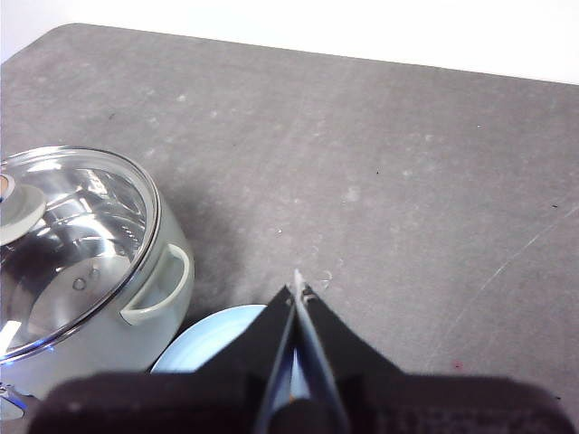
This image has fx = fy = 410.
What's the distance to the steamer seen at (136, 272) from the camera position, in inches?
13.0

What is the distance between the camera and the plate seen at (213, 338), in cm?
41.7

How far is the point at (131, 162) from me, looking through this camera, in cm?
41.0

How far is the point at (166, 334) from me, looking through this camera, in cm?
38.5

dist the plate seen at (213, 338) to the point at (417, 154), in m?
0.372

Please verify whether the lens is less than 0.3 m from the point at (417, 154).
no

